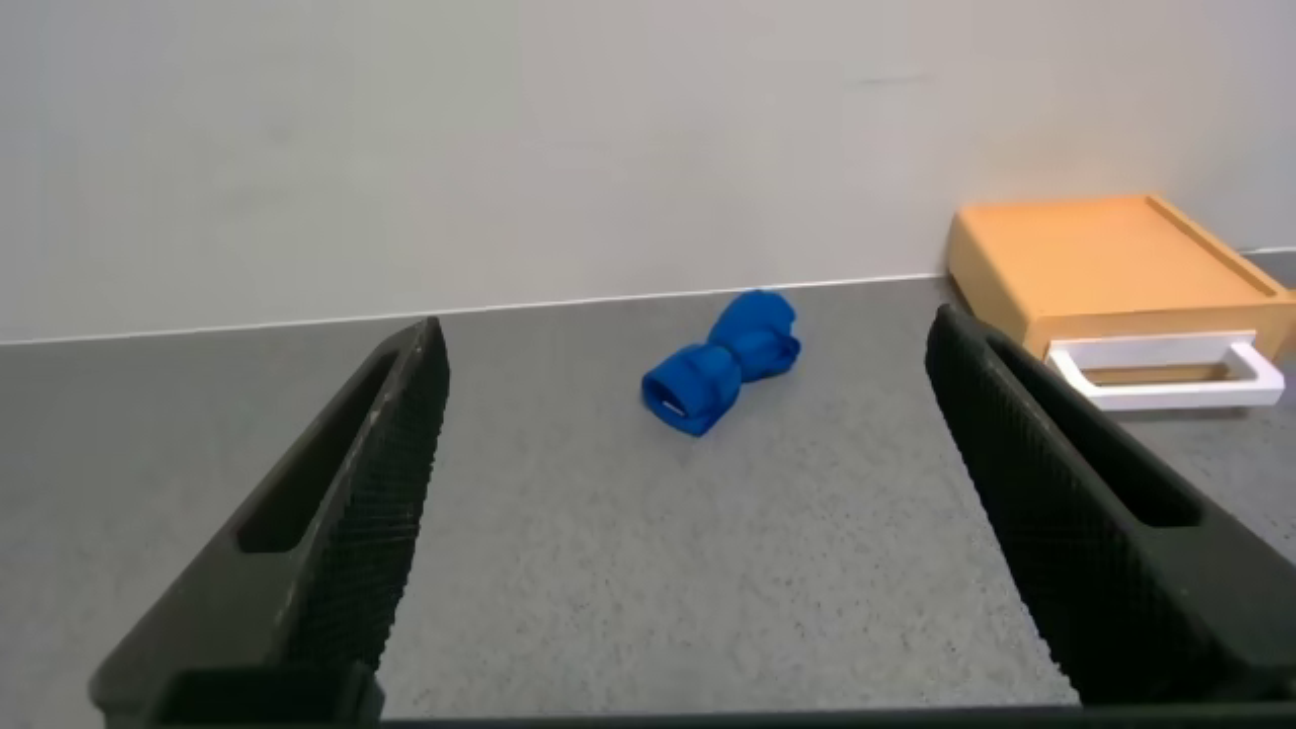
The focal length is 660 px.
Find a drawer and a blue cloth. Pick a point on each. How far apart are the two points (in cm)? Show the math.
Drawer: pixel (1114, 268), depth ≈ 56.2 cm
Blue cloth: pixel (721, 365), depth ≈ 58.5 cm
Gap in the image plane ≈ 34.9 cm
Depth gap = 58.5 - 56.2 = 2.3 cm
Distance = sqrt(gap in the image plane^2 + depth gap^2) = sqrt(34.9^2 + 2.3^2) = 35.0 cm
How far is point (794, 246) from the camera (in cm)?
72.8
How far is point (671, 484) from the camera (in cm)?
53.4
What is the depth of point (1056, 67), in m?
0.60
